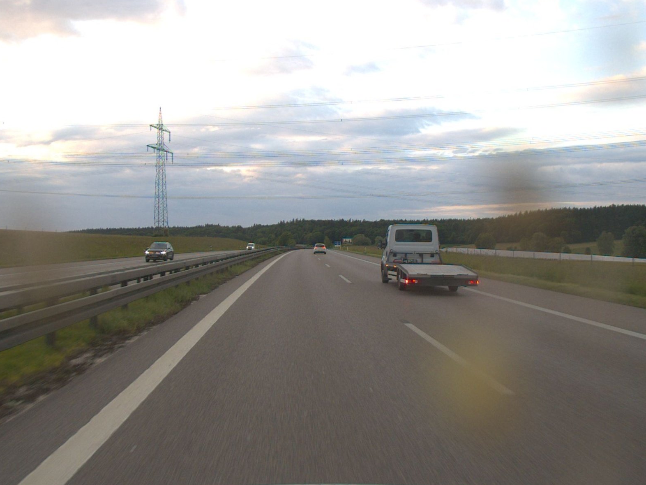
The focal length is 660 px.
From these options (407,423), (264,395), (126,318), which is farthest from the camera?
(126,318)

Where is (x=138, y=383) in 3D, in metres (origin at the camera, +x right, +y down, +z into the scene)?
(-1.99, 1.44, 7.11)

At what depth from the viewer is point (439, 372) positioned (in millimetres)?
8047

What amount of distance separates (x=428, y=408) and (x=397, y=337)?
4662 mm

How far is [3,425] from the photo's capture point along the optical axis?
551 cm

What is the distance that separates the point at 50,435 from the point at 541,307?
45.3 feet

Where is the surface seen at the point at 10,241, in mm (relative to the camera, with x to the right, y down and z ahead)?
(-28458, -91, 59512)

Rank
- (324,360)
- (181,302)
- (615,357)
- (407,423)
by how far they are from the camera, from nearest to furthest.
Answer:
(407,423) < (324,360) < (615,357) < (181,302)

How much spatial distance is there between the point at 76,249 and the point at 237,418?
69.6 m

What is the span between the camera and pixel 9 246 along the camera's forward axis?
185 ft

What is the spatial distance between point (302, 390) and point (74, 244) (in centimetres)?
7066

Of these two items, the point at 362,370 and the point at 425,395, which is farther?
the point at 362,370

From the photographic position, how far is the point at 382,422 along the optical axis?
18.8 ft

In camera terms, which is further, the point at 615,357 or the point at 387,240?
the point at 387,240

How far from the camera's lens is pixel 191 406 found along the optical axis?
612cm

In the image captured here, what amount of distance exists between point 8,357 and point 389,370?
468 centimetres

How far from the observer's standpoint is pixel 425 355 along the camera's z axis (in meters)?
9.21

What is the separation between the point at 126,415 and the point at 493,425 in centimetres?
317

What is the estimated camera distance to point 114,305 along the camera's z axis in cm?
1075

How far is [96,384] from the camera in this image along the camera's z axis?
711 centimetres

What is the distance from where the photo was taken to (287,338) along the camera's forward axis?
10609 millimetres

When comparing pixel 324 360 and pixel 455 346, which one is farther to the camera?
pixel 455 346

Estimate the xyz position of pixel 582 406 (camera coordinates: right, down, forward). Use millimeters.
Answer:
(2491, 1498, 6464)
